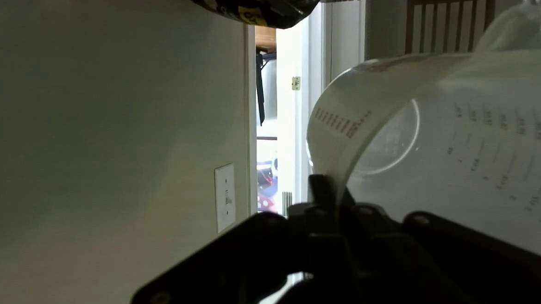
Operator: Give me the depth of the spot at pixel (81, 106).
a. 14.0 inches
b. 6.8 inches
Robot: a.
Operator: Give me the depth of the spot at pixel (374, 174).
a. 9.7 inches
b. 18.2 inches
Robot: a.
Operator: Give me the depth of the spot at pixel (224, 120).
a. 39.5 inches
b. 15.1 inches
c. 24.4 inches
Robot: c.
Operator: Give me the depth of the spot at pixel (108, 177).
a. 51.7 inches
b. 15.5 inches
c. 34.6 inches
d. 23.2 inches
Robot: b.
